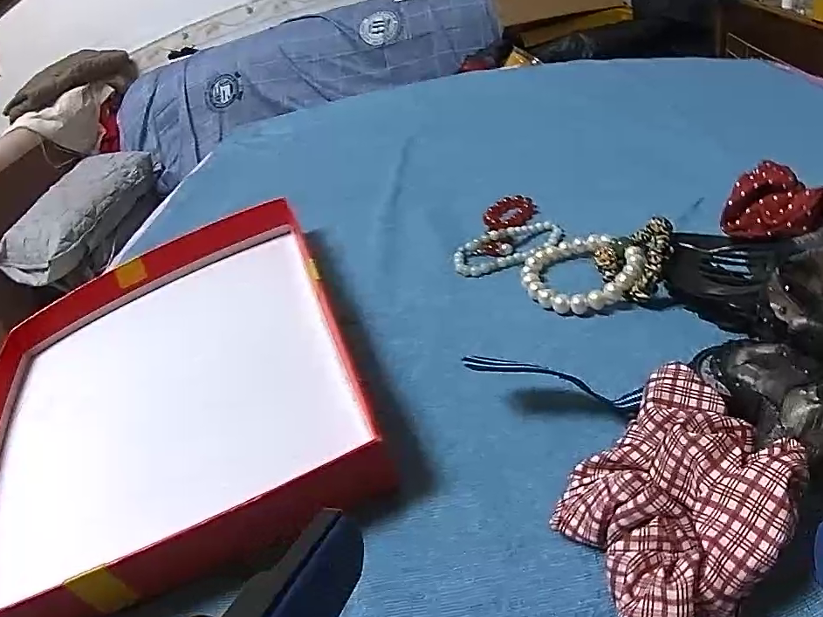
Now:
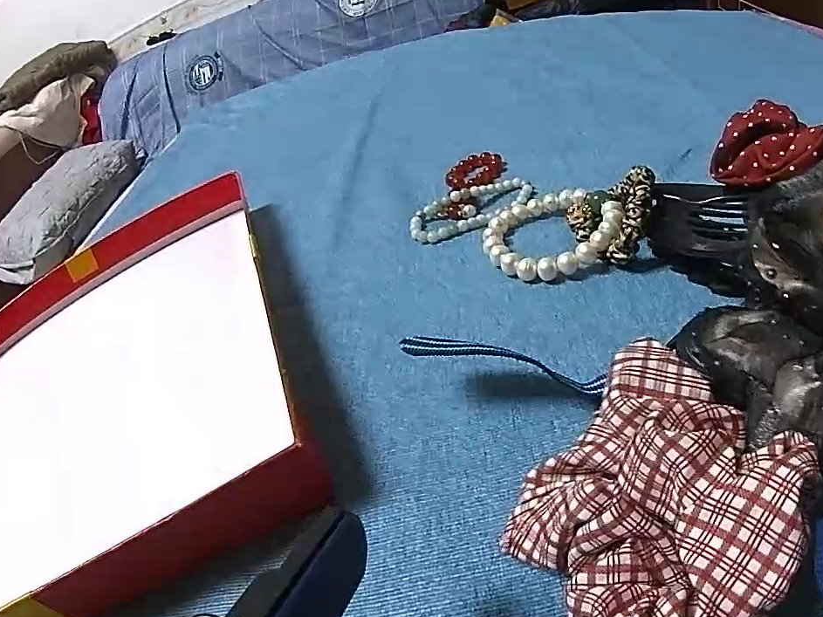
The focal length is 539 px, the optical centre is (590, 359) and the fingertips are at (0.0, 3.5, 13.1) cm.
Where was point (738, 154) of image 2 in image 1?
[744, 211]
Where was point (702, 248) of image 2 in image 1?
[712, 291]
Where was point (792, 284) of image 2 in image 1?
[800, 321]
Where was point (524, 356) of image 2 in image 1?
[564, 375]
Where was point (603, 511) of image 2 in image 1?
[638, 493]
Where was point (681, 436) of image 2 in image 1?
[700, 437]
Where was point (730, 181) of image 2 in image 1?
[737, 234]
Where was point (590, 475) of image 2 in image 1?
[626, 469]
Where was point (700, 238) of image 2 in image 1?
[710, 283]
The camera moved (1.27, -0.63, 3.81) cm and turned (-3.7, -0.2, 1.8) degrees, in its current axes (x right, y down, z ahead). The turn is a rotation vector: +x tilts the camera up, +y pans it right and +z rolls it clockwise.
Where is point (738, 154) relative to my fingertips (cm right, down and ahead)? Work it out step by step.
Same point in image 1: (744, 211)
Lens distortion: too large to triangulate
Estimated depth ~ 21.9 cm
Right of the camera ~ 6.6 cm
Down from the camera ~ -9.0 cm
Offset = (right, down, depth) - fingertips = (6.6, -9.0, 21.9) - (0.0, 3.5, 13.1) = (6.6, -12.5, 8.8) cm
Is that point where the fingertips would close? no
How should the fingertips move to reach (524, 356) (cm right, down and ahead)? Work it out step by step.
Same point in image 1: (564, 375)
Lens distortion: small
Corrected for the turn = (564, 375) rotated by (3.7, 0.2, -1.8) degrees = (566, 341)
Disparity in x = 566 - 524 = 42 px
Pixels from centre = 566 - 590 = -24 px
Depth = (focal length * move right - pixels from centre * move ahead) / disparity = (539 * 1.27 - (-24) * 3.81) / 42 = (684.53 - (-91.44)) / 42 = 775.97 / 42 = 18.5 cm
Right of the camera = (x - centre x) * depth / focal length = (524 - 590) * 18.5 / 539 = -2.3 cm
Down from the camera = (y - centre y) * depth / focal length = (356 - 359) * 18.5 / 539 = -0.1 cm
Offset = (right, down, depth) - fingertips = (-2.3, -0.1, 18.5) - (0.0, 3.5, 13.1) = (-2.3, -3.6, 5.4) cm
Is that point where the fingertips would close? no
